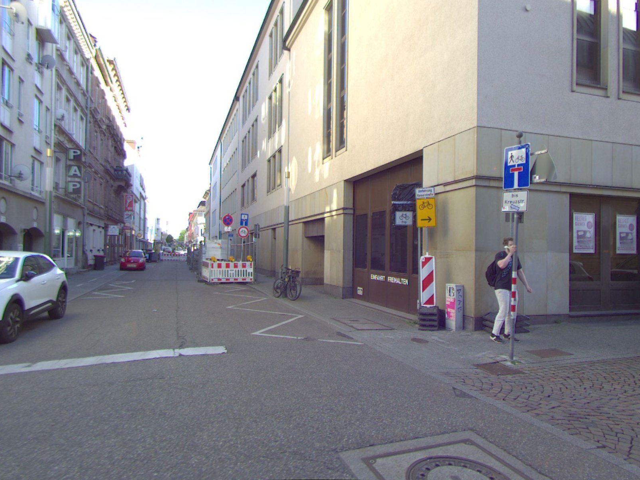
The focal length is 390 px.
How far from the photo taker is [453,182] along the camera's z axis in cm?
840

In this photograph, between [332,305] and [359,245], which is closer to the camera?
[332,305]

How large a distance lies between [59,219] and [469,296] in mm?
21643

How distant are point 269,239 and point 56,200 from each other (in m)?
11.5

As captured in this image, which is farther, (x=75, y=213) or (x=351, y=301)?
(x=75, y=213)

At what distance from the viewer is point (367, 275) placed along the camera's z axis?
520 inches

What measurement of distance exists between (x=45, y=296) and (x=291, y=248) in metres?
12.4

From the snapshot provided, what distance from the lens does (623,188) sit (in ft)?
29.9

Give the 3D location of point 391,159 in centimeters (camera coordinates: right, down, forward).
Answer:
(202, -217, 1108)

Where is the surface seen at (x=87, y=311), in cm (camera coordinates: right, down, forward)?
(-592, 176, 998)

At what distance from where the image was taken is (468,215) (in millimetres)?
8005

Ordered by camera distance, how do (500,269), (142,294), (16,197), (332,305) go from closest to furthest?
(500,269) → (332,305) → (142,294) → (16,197)

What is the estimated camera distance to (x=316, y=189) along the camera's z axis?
1662 cm

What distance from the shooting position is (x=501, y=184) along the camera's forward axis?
240 inches

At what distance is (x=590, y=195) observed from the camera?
9.10 meters

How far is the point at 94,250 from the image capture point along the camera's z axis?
30.2m

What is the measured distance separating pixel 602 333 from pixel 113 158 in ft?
136

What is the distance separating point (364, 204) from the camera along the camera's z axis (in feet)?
44.2

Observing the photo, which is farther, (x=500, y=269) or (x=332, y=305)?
(x=332, y=305)

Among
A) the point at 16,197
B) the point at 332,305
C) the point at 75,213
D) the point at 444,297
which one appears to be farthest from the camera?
the point at 75,213

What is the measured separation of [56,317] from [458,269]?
9192 millimetres

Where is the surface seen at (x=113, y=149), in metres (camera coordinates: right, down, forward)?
(-20.34, -8.55, 38.73)

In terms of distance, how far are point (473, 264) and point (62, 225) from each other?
22.2 metres
